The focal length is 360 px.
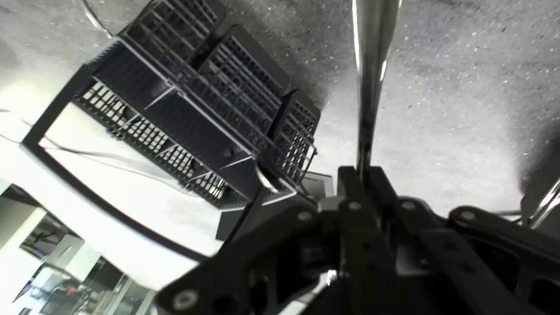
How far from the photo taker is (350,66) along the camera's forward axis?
15.01 inches

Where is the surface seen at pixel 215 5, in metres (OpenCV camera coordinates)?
(-0.067, -0.158, 0.372)

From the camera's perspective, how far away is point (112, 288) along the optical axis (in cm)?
421.9

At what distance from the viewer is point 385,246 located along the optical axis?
9.7 cm

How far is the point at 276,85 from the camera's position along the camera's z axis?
409 mm

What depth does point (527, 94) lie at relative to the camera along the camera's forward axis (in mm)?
338

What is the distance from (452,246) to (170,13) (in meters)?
0.31

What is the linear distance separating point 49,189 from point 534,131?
1.35 metres

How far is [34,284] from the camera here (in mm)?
3969

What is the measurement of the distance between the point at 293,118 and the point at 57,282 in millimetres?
4641

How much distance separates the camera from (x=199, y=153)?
0.39 meters

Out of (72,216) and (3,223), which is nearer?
(72,216)

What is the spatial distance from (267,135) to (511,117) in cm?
25.5

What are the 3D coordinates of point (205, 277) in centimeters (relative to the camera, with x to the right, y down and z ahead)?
(-1.9, 3.1, 9.3)

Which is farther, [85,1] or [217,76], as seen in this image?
[85,1]

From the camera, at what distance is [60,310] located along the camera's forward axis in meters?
4.03

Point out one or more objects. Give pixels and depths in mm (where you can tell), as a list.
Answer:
- gray basket (178, 121): 380 mm
- fork (372, 57)

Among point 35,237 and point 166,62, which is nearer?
point 166,62
